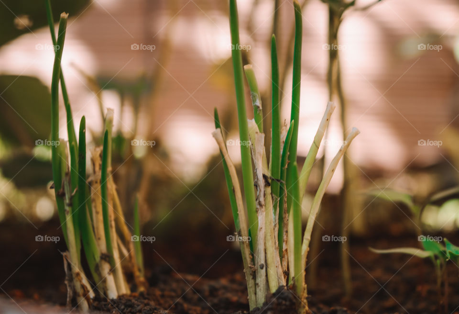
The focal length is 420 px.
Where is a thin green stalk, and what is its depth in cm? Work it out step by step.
Location: (55, 124)
Endpoints: (60, 15), (66, 242)
Apparent size = √((66 - 60)² + (242 - 15)²) = 227 px
Actual size ≈ 14.0 cm
Depth = focal length · actual size / apparent size = 420 · 14.0 / 227 = 25.9 cm
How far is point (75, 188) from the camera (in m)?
0.272
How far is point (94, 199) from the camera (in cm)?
28.7
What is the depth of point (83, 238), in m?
0.283
